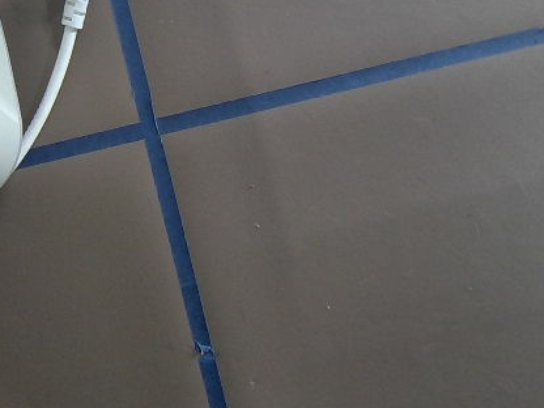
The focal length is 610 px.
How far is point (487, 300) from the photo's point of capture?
372 millimetres

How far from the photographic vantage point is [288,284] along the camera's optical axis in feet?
1.183

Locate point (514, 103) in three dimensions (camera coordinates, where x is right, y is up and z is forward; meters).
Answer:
(0.141, 0.059, 0.370)

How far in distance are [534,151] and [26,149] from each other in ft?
0.971

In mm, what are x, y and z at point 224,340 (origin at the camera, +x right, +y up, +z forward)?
(-28, -81, 358)

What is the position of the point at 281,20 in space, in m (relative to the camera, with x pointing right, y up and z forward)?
(0.006, 0.107, 0.355)

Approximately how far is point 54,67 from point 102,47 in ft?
0.098

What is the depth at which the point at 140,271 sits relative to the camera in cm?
35.2

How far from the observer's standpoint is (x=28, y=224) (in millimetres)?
345

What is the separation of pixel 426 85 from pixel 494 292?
129 mm

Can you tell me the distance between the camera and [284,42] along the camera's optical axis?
1.168 feet

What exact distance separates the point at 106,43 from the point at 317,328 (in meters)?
0.207

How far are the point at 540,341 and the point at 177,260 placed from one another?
0.727ft

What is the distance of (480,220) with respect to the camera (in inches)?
14.57

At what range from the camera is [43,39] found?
34.2cm

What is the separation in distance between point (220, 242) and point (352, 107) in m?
0.110

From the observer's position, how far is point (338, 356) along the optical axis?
36.5 cm

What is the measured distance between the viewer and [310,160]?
360 millimetres
